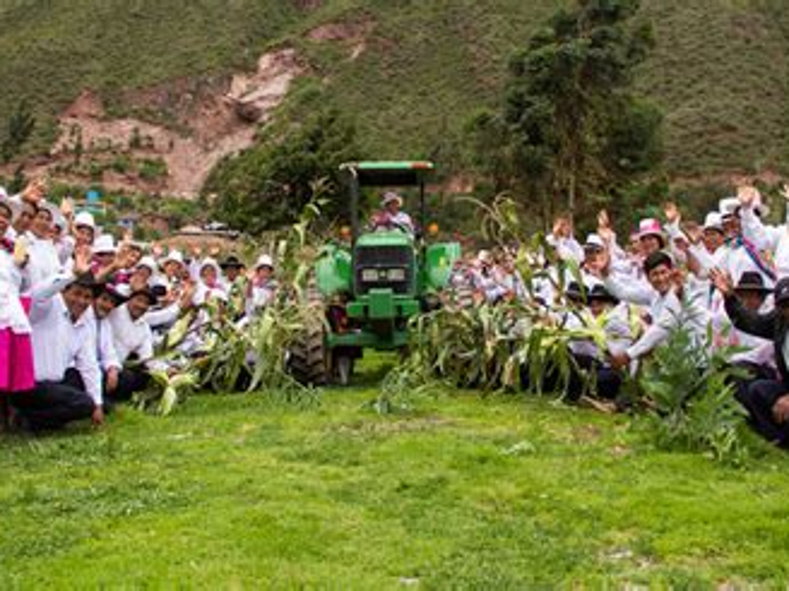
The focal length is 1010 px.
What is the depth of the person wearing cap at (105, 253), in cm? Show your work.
Endpoints: (103, 233), (103, 267)
Actual size ≈ 30.2 cm
Size in pixels = 267 - 233 = 34 px
Distance = focal length * actual size / size in pixels = 1010 * 30.2 / 34 = 897.1 cm
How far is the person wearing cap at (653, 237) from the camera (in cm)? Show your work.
Endpoints: (646, 217), (646, 257)
Actual size ≈ 32.0 cm
Size in pixels = 257 - 217 = 40 px
Distance = focal length * actual size / size in pixels = 1010 * 32.0 / 40 = 808.0 cm
